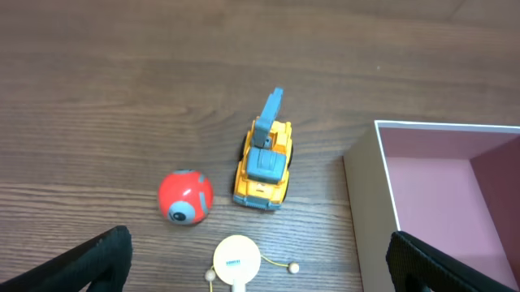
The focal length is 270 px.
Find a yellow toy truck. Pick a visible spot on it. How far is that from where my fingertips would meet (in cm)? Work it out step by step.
Where the fingertips would meet: at (258, 240), depth ≈ 9.5 cm
Yellow toy truck: at (266, 156), depth ≈ 27.1 cm
Forward = object depth - fingertip depth = 27.1 - 9.5 = 17.6 cm
Right of the fingertips ≈ 0.6 cm
Down from the fingertips ≈ -2.3 cm
Distance = √(forward² + right² + down²) = √(17.6² + 0.6² + (-2.3)²) = 17.8 cm
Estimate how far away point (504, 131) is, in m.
0.300
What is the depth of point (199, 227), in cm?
30.1
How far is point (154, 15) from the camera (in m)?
0.446
